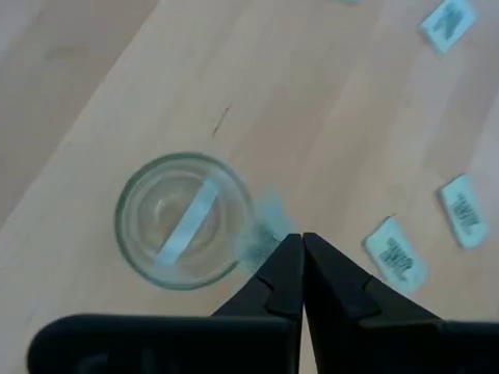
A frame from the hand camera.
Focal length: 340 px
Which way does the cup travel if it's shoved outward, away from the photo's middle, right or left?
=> Left
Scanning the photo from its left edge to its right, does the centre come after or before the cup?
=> After
